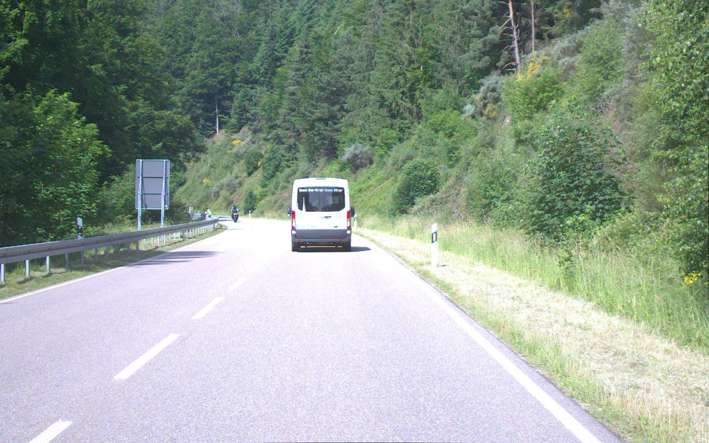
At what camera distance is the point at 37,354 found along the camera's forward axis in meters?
13.0

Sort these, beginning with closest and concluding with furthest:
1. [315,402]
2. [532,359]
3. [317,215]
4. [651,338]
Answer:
1. [315,402]
2. [532,359]
3. [651,338]
4. [317,215]

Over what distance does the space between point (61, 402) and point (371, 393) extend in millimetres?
2457

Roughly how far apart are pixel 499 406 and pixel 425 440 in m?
1.44

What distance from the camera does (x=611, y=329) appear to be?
51.1 ft

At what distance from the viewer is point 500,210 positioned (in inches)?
1937

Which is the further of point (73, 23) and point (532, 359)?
point (73, 23)

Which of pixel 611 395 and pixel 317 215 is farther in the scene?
pixel 317 215

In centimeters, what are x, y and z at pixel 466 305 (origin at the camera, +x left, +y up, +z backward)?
(-176, -135, -1942)

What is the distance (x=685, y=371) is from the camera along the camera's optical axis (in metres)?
11.3

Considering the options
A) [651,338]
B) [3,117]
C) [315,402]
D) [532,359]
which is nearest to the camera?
[315,402]

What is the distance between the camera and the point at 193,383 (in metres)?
10.9

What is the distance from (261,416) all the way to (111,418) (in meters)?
1.08

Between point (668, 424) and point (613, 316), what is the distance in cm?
923

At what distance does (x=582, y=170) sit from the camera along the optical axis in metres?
30.8

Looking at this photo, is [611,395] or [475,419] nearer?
[475,419]

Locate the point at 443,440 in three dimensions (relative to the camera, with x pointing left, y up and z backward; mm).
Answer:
(-595, -1443, -8204)

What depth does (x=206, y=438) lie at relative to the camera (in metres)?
8.29

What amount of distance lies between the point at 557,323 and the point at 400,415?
6.91m

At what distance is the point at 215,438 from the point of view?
27.1ft

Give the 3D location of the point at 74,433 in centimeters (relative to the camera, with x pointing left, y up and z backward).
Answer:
(187, -145, -850)

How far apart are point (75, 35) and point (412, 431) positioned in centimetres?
6874

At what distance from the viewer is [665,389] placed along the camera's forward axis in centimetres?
1016
